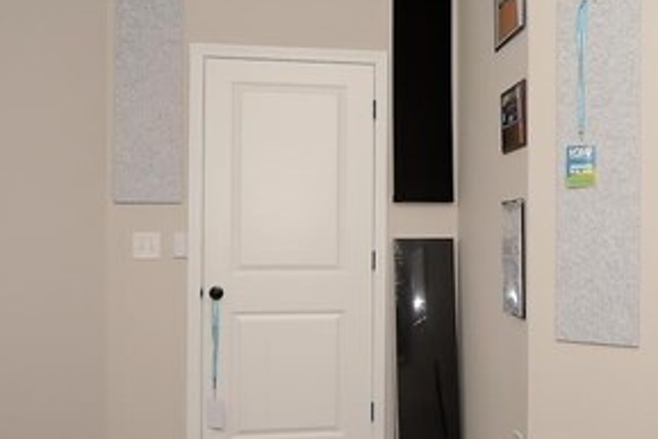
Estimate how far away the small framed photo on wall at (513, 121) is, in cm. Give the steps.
Opposite edges: (513, 84), (513, 152)
True span ≈ 27.4 cm
Span in pixels = 152 − 84 = 68 px
Focal length ≈ 720 px
Distance from the camera = focal length × true span / span in pixels = 720 × 27.4 / 68 = 290.1 cm
